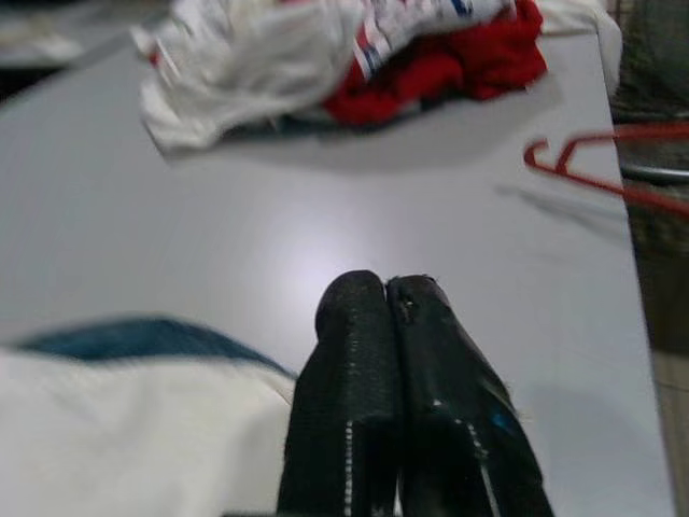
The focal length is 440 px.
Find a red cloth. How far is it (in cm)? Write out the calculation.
Position in the image: (481, 61)
Opposite edges: (333, 115), (536, 37)
Span in the image = sqrt((536 - 333)**2 + (115 - 37)**2) = 217 px
Actual span ~ 19.9 cm
Distance from the camera = focal length * actual span / span in the image = 440 * 19.9 / 217 = 40.4 cm
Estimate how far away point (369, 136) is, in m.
0.381
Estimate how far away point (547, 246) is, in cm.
26.8
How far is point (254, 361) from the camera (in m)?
0.228
